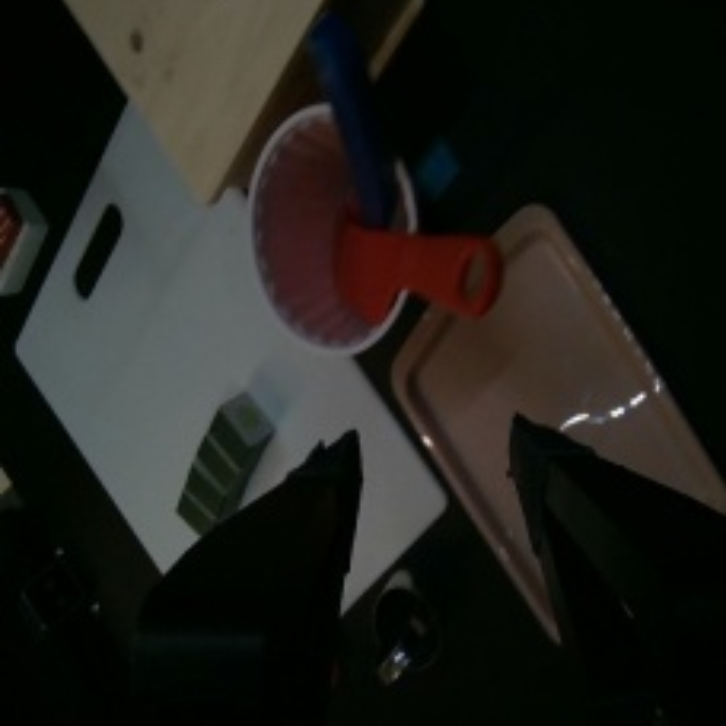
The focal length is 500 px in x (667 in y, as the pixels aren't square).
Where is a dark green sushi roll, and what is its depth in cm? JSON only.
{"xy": [224, 456], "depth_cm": 41.0}
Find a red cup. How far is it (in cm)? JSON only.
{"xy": [313, 214], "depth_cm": 28.9}
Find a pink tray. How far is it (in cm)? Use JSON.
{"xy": [568, 383], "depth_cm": 34.3}
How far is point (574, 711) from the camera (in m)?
0.392
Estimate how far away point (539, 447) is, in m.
0.121
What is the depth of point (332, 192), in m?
0.291
